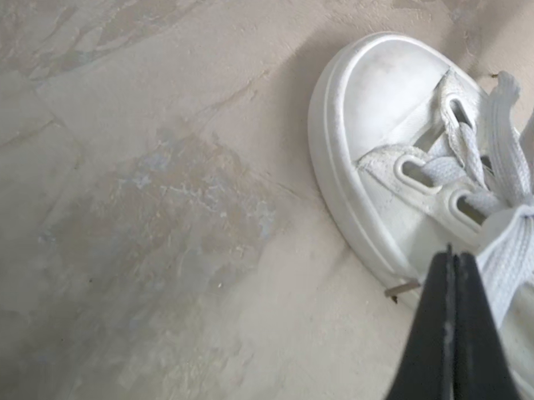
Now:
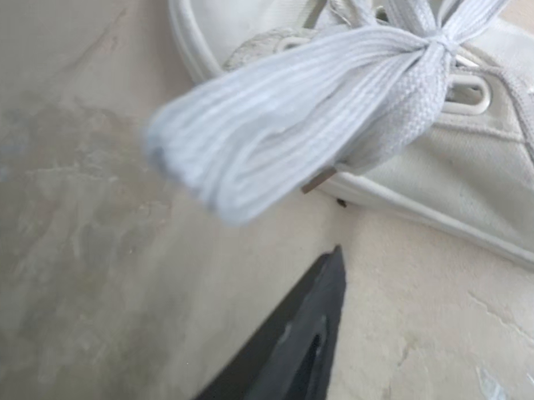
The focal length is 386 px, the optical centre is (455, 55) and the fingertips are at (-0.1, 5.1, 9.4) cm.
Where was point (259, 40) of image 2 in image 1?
[387, 150]
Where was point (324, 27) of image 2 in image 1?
[438, 155]
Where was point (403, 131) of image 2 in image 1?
[501, 282]
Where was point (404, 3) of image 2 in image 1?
[509, 161]
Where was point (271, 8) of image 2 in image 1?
[401, 125]
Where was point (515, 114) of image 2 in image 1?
out of view
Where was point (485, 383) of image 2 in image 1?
out of view
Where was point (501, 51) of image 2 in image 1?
out of view
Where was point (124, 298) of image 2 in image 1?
[204, 328]
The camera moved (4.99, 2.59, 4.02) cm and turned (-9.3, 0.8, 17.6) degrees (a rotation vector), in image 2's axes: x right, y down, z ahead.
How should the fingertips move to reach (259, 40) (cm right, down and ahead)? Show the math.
In image 1: (387, 150)
Lens distortion: small
Without the rotation = (387, 150) rotated by (9.3, -0.8, -17.6) degrees = (405, 103)
Shift in x = 405 - 259 = 146 px
Pixels from centre = 405 - 455 = -50 px
Depth = (focal length × move right - pixels from centre × move ahead) / shift = (386 × 4.99 - (-50) × 4.02) / 146 = (1926.14 - (-201)) / 146 = 2127.14 / 146 = 14.6 cm
Right of the camera = (x - centre x) × depth / focal length = (259 - 455) × 14.6 / 386 = -7.4 cm
Down from the camera = (y - centre y) × depth / focal length = (40 - 55) × 14.6 / 386 = -0.6 cm
From the fingertips = (right, down, depth) - fingertips = (-7.4, -0.6, 14.6) - (-0.1, 5.1, 9.4) = (-7.3, -5.7, 5.2) cm
Would the fingertips close on that exact spot? no
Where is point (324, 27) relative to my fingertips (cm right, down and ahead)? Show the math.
In image 1: (438, 155)
Lens distortion: small
Without the rotation = (438, 155) rotated by (9.3, -0.8, -17.6) degrees = (454, 92)
Shift in x = 454 - 324 = 130 px
Pixels from centre = 454 - 455 = -1 px
Depth = (focal length × move right - pixels from centre × move ahead) / shift = (386 × 4.99 - (-1) × 4.02) / 130 = (1926.14 - (-4.02)) / 130 = 1930.16 / 130 = 14.8 cm
Right of the camera = (x - centre x) × depth / focal length = (324 - 455) × 14.8 / 386 = -5.0 cm
Down from the camera = (y - centre y) × depth / focal length = (27 - 55) × 14.8 / 386 = -1.1 cm
From the fingertips = (right, down, depth) - fingertips = (-5.0, -1.1, 14.8) - (-0.1, 5.1, 9.4) = (-4.9, -6.2, 5.4) cm
Would the fingertips close on that exact spot? no
